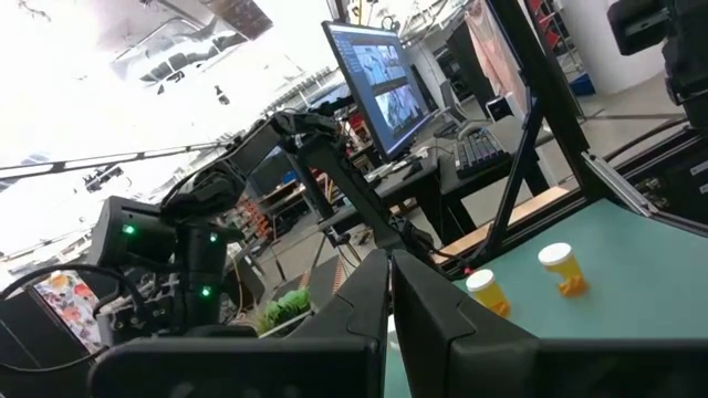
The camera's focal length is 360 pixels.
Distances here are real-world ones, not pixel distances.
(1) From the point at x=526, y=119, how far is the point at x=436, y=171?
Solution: 0.523 metres
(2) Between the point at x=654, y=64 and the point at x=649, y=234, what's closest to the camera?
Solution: the point at x=649, y=234
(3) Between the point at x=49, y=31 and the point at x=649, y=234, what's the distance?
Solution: 3.674 metres
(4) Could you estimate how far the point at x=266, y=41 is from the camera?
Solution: 4.508 metres
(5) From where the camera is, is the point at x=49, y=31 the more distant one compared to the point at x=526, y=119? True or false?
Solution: true
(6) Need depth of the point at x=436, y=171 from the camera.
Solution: 1.156 metres
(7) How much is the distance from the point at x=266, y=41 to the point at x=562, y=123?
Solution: 4.573 metres
